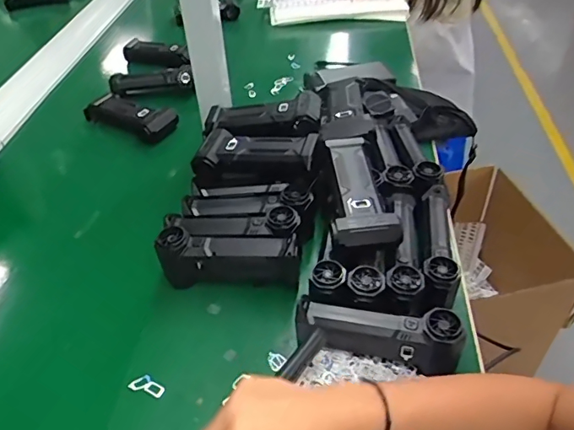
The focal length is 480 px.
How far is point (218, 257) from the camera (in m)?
0.528
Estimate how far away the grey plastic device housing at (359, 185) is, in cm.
54.7
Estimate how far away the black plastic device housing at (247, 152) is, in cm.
61.7
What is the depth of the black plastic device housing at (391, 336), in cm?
47.0
